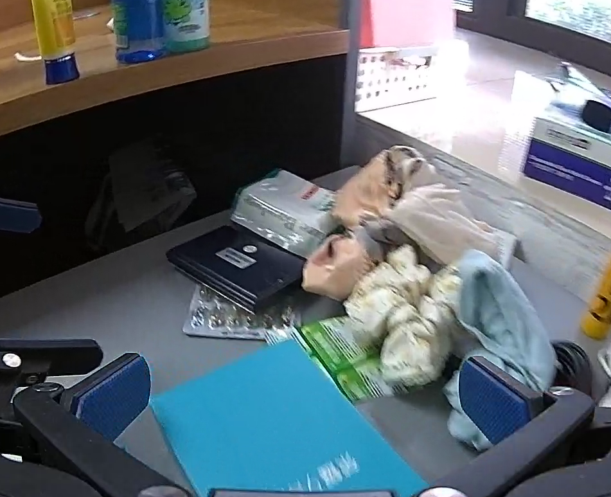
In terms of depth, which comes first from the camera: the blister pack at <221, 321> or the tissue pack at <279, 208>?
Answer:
blister pack
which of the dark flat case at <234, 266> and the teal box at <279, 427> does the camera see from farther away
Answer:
dark flat case
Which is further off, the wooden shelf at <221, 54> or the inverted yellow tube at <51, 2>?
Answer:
wooden shelf
